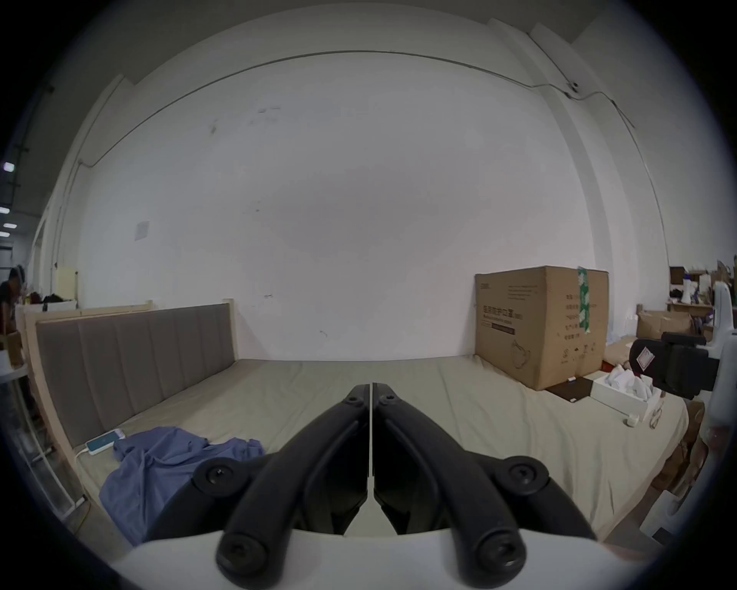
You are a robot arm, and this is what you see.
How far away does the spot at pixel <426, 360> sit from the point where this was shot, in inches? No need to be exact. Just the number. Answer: 47
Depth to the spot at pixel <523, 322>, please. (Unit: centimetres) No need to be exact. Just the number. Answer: 79
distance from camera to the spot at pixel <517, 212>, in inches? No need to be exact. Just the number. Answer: 48
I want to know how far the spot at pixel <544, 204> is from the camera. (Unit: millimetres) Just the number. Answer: 1224
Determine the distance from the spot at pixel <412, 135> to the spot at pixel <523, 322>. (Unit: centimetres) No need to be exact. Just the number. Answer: 134
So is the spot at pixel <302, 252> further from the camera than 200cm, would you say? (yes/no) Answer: No.
